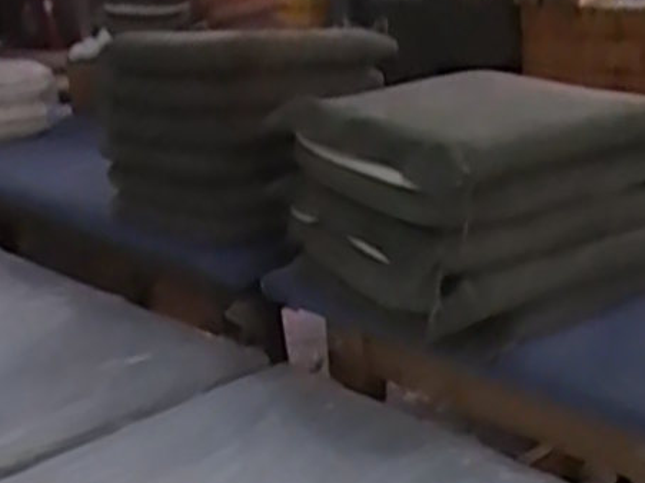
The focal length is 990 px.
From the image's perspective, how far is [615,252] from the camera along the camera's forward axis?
4.540ft

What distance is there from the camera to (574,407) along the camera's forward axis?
125.2 centimetres

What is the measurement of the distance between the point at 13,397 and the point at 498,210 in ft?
2.72

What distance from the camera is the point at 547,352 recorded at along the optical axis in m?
1.28

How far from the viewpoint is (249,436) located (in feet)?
4.55

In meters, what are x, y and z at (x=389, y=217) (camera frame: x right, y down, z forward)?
(0.094, -0.033, 1.397)

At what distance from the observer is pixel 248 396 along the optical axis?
1530 mm

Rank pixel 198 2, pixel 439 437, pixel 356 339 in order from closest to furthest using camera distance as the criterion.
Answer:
pixel 439 437 → pixel 356 339 → pixel 198 2

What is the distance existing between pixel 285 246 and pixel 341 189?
306 mm

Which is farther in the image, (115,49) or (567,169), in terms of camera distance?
(115,49)

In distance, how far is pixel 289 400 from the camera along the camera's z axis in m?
1.52

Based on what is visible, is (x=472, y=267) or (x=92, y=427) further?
(x=92, y=427)

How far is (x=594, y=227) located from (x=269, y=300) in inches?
22.80

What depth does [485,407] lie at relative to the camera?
1.33m

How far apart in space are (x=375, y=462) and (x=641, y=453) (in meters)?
0.34

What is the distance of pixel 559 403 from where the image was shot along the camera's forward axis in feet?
4.16

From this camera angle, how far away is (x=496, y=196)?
122.2 centimetres

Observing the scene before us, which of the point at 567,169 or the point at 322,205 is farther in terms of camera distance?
the point at 322,205

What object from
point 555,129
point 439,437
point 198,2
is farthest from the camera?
point 198,2

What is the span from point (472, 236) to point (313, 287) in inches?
17.93

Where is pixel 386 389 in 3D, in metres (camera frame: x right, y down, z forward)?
(0.103, 0.237, 1.594)

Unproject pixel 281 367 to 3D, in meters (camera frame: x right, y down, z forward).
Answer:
(-0.070, 0.215, 1.683)

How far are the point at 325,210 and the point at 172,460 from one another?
1.404 feet
